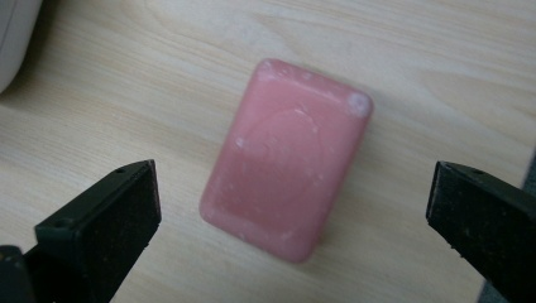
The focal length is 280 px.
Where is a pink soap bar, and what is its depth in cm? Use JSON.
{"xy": [287, 157], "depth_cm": 11.0}
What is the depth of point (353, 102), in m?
0.11
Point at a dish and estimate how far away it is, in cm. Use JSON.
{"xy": [15, 38], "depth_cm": 13.2}
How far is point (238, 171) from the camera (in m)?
0.11
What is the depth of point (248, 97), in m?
0.12
